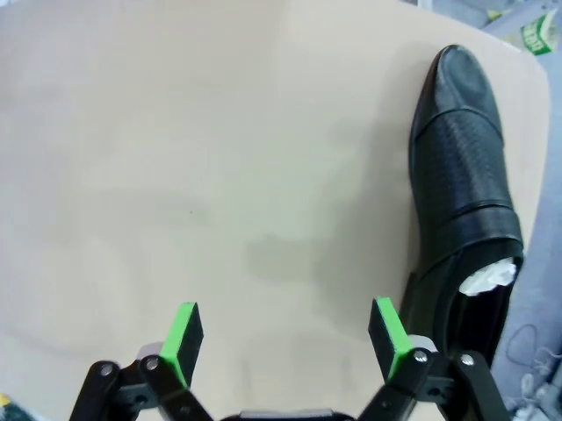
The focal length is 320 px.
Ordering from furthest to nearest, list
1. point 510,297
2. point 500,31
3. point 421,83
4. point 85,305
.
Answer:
point 500,31, point 85,305, point 421,83, point 510,297

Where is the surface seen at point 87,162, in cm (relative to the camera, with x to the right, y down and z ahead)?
(-18.0, -5.0, 25.4)

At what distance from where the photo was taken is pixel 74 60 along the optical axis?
0.781ft

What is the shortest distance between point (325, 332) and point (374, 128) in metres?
0.183

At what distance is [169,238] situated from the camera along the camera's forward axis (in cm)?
26.3

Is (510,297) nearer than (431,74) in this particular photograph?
Yes

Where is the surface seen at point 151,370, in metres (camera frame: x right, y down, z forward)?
(-0.042, 0.050, 0.089)

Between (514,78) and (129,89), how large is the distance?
36.2 centimetres

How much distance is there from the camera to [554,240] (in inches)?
44.74

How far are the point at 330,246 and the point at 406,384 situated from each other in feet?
0.603

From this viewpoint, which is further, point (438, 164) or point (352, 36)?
point (352, 36)

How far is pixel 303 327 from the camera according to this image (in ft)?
0.895

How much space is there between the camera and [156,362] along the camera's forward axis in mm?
94

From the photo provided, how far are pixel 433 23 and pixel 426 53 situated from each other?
0.035m

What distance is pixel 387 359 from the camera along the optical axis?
0.342ft

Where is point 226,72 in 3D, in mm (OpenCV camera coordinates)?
(-45, -118, 239)

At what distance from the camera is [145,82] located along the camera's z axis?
0.793ft

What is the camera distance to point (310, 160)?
25.0cm

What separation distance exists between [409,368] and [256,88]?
0.225m

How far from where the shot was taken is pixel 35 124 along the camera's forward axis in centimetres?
24.9

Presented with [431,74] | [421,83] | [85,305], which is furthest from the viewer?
[85,305]

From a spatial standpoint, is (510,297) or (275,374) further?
(275,374)

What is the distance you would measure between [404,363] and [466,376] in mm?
21
